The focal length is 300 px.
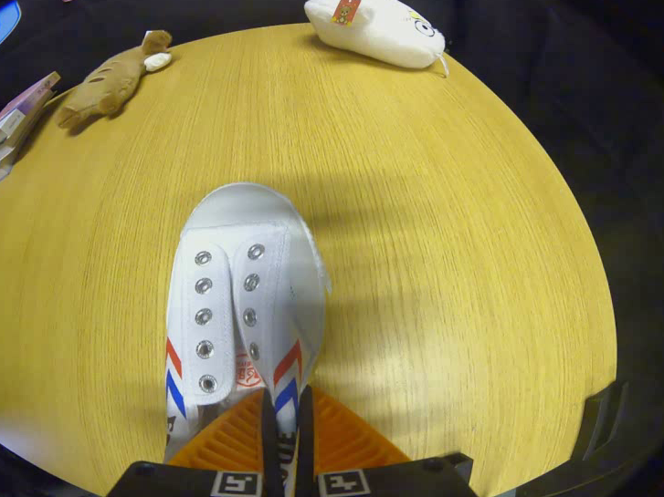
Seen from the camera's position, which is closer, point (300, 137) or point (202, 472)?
point (202, 472)

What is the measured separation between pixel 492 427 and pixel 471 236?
0.529 feet

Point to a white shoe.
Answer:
(247,300)

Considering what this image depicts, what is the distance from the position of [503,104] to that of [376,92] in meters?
0.19

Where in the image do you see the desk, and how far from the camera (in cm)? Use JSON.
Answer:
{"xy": [428, 209], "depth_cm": 22.4}

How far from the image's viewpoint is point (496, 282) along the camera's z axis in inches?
7.80

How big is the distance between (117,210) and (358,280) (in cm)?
22.2

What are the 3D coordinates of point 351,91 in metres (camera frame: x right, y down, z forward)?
(0.028, -0.204, 0.297)

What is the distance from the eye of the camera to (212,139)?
0.849ft

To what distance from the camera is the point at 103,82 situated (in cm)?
25.7

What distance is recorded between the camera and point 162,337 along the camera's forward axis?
17.2 cm

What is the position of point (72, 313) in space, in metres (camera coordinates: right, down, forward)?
(-0.214, 0.057, 0.175)

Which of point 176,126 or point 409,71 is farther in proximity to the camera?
point 409,71

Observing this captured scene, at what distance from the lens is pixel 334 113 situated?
0.28 metres

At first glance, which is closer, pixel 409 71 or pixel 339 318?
pixel 339 318

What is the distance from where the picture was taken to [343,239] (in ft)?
0.69

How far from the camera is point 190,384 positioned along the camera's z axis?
115mm

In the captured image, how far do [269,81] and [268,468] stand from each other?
402mm

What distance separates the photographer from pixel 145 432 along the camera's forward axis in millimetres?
138
